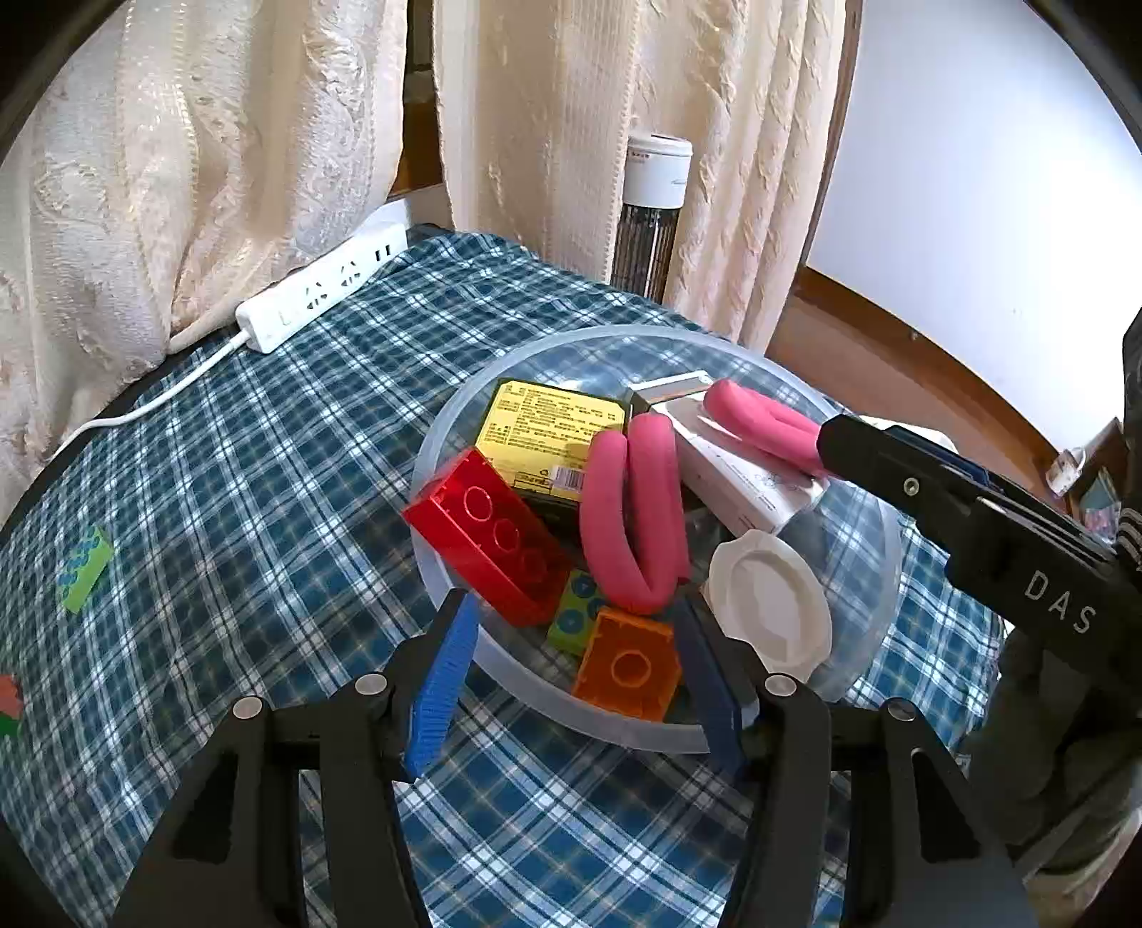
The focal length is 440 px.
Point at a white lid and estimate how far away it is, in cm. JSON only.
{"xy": [771, 607], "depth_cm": 15.0}
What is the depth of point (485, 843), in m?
0.116
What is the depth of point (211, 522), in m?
0.188
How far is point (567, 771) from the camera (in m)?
0.136
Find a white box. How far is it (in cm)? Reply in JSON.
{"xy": [743, 479], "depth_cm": 18.5}
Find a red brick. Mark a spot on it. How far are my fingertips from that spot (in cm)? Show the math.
Where the fingertips would meet: pixel (572, 599), depth ≈ 13.1 cm
Red brick: pixel (493, 536), depth ≈ 15.0 cm
Forward = object depth − fingertip depth = 15.0 − 13.1 = 1.9 cm
Right of the fingertips ≈ -2.7 cm
Down from the fingertips ≈ -1.7 cm
Straight-line distance = √(forward² + right² + down²) = √(1.9² + (-2.7)² + (-1.7)²) = 3.7 cm
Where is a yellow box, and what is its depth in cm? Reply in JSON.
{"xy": [550, 429], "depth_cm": 18.8}
